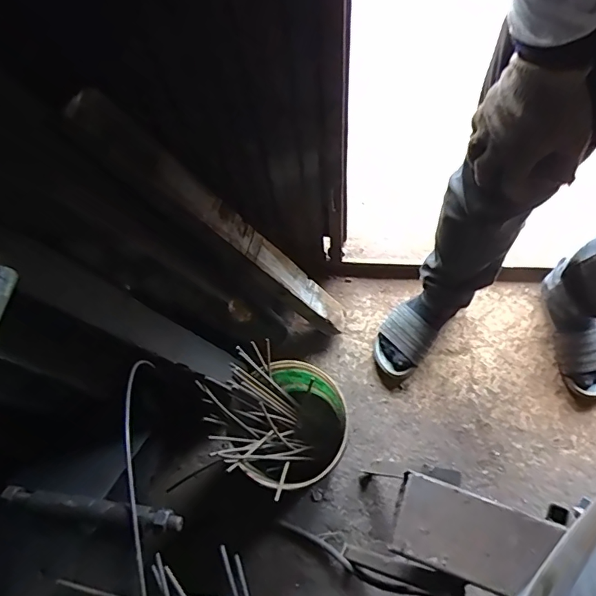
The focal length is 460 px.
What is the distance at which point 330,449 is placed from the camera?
83.8 cm

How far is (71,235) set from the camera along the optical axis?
1.802 feet

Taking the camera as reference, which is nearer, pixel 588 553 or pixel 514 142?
pixel 588 553

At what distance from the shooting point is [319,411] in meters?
0.82

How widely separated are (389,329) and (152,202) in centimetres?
51.7

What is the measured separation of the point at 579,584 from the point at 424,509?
35.5cm

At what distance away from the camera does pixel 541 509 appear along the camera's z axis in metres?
0.81

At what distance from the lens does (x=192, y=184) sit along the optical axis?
0.65 m

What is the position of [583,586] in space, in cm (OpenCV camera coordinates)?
(14.7, 14.8, 23.6)

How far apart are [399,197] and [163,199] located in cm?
61.8

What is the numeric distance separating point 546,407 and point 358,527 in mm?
422

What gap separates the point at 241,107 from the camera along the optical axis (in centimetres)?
57.5

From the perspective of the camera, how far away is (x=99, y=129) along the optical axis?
0.57 metres

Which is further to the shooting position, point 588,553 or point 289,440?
point 289,440

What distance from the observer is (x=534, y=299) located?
37.59 inches

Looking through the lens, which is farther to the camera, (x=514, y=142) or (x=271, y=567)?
(x=271, y=567)

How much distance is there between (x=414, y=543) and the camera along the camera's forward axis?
22.20 inches

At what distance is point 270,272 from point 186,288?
13.9 cm

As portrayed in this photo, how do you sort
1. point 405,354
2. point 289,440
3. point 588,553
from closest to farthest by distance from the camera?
point 588,553 < point 289,440 < point 405,354

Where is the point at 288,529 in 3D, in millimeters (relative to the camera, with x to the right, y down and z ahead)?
(-15, 408, 824)

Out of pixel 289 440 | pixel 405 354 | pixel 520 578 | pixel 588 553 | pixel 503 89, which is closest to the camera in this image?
pixel 588 553

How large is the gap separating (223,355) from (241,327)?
84 mm

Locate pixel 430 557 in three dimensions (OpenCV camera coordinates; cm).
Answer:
(15.9, 30.9, 55.4)
